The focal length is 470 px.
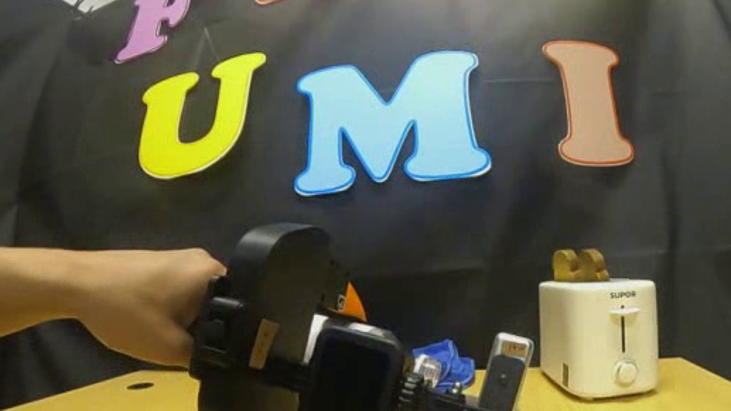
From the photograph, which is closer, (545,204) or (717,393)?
(717,393)

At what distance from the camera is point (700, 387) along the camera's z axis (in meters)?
0.424

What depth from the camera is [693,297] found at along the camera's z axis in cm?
63.0

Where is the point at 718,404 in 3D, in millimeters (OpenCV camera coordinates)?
(405, 235, 352)

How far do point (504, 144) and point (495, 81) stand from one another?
15.2cm

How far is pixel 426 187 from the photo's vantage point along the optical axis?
0.777m

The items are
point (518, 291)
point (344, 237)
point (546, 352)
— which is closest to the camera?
point (546, 352)

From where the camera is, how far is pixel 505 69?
2.658 feet

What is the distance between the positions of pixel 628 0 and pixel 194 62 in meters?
0.970

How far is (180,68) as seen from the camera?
977 mm

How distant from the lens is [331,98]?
861mm

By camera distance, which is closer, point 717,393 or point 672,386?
point 717,393

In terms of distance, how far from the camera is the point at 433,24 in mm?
873

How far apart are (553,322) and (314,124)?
57.9 cm

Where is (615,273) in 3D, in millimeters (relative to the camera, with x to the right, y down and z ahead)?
(430, 115, 688)

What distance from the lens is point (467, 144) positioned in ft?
2.560

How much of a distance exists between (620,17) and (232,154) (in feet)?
2.814

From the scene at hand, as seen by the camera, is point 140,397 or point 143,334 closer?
point 143,334

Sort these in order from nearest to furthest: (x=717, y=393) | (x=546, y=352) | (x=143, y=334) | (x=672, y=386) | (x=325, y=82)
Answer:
(x=143, y=334), (x=717, y=393), (x=672, y=386), (x=546, y=352), (x=325, y=82)

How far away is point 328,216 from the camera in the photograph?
80.0 centimetres

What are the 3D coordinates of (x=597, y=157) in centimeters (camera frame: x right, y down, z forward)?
(40.6, -12.0, 74.2)

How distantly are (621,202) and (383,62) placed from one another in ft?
1.765

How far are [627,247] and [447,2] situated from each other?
68.1cm
